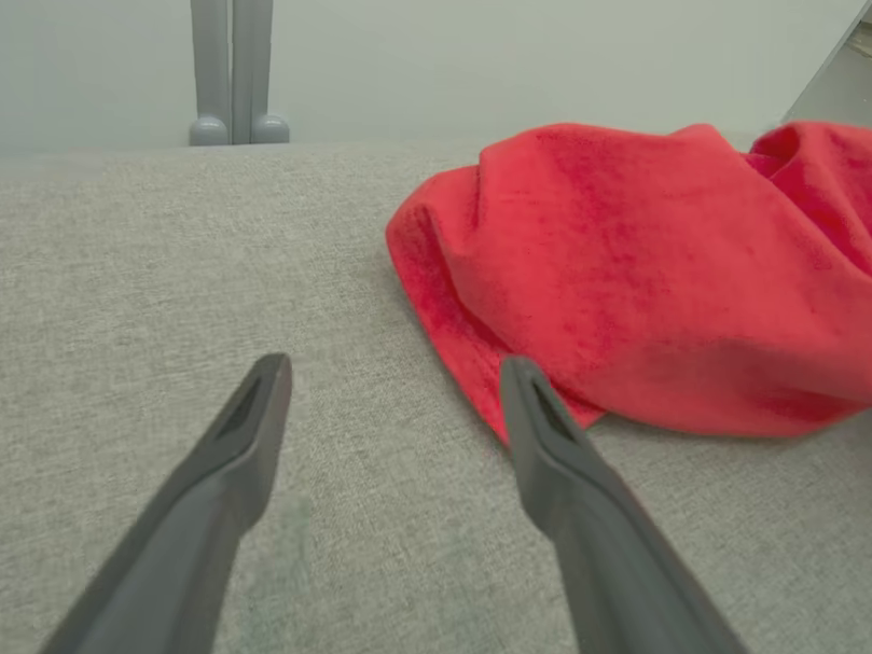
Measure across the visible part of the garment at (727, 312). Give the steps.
Actual size ≈ 9.6 cm
Opposite edges: (726, 143), (729, 433)
Apparent size = √((729 − 726)² + (433 − 143)²) = 290 px
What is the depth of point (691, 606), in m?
0.06
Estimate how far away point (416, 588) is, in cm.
13.8
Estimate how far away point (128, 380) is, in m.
0.16
